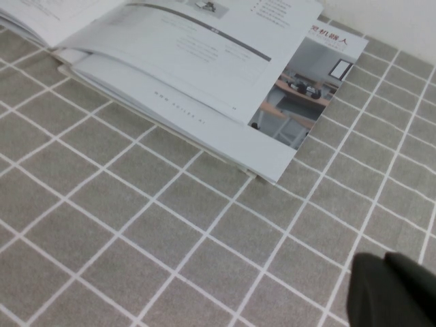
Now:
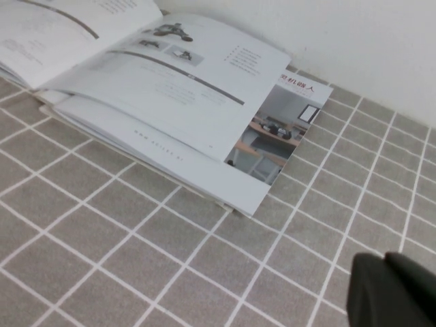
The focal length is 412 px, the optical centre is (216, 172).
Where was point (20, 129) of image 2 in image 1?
[39, 91]
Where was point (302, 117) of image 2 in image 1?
[333, 73]
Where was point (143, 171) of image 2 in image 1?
[164, 135]
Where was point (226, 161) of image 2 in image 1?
[250, 124]
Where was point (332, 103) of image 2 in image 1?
[367, 57]
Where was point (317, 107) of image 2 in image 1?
[350, 62]
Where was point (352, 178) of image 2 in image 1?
[385, 140]
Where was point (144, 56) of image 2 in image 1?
[165, 9]
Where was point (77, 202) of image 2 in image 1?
[97, 168]
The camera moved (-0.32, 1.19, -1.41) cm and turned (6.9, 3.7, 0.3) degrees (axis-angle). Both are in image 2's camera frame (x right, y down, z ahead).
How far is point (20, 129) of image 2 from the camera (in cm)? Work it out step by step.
Match in image 1: (39, 91)
Lens distortion: small
Corrected for the turn = (39, 91) rotated by (-6.9, -3.7, -0.3) degrees = (9, 141)
Disparity in y = 141 - 129 = 12 px
Pixels from centre = 141 - 172 = -31 px
Depth = (focal length * move down - pixels from centre * move ahead) / disparity = (412 * 1.19 - (-31) * (-1.41)) / 12 = (490.28 - 43.71) / 12 = 446.57 / 12 = 37.2 cm
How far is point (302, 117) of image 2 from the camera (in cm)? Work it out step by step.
Match in image 1: (333, 73)
Lens distortion: small
Corrected for the turn = (333, 73) rotated by (-6.9, -3.7, -0.3) degrees = (302, 125)
Disparity in y = 125 - 117 = 8 px, too small to triangulate
Depth: about 48.5 cm
